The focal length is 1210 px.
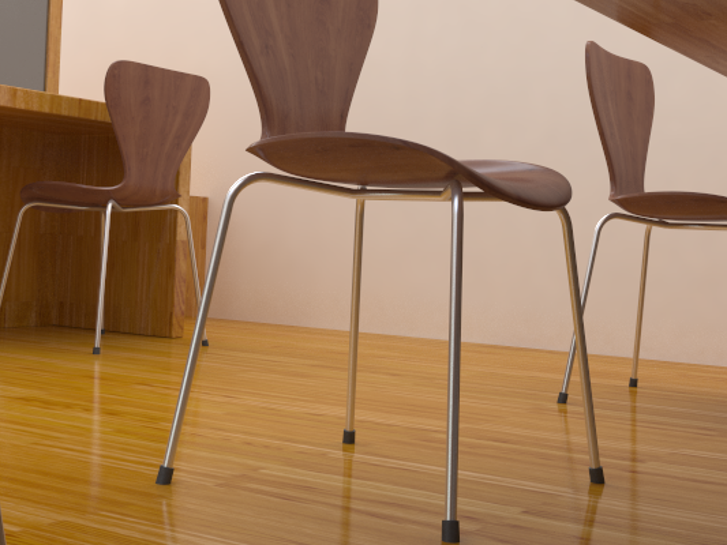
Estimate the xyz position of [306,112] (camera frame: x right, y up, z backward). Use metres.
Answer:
(-0.07, 0.20, -1.52)

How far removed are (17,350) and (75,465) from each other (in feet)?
4.44

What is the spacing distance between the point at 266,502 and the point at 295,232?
106 inches

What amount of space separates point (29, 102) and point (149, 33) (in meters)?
1.61

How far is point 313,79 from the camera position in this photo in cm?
154

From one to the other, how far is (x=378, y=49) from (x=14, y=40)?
44.8 inches

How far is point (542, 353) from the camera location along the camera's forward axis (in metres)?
3.39

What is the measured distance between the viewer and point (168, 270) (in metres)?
3.26

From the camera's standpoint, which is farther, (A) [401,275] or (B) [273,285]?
(B) [273,285]

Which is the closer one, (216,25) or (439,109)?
(439,109)

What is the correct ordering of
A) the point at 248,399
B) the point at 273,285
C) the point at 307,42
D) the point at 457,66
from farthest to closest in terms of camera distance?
the point at 273,285 → the point at 457,66 → the point at 248,399 → the point at 307,42

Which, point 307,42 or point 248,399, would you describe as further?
point 248,399

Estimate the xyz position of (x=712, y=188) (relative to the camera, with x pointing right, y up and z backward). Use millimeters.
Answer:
(919, 224, -3299)

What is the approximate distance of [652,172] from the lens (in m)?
3.38

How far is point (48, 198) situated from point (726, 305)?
5.85 ft

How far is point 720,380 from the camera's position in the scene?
2904 mm

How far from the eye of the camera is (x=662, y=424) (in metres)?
2.11

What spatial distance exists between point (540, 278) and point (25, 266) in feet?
4.84

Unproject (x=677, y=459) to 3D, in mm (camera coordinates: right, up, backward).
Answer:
(436, -261, -1752)

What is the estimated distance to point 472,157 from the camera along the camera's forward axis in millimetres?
3648

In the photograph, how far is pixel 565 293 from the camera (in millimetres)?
3505

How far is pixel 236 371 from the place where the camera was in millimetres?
2551

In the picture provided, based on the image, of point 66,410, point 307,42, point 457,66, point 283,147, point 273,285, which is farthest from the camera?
point 273,285
